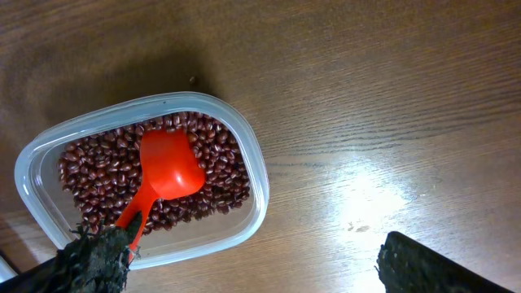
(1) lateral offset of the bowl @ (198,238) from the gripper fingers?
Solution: 4.7 cm to the left
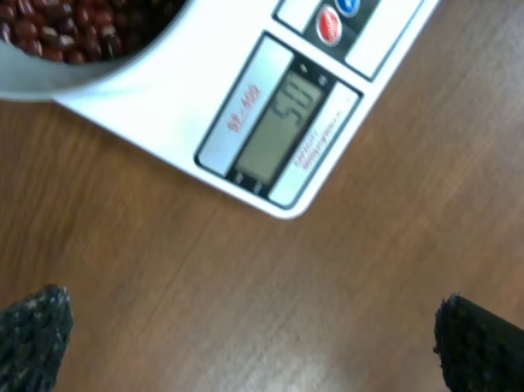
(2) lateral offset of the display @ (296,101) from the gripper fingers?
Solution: 1.7 cm to the right
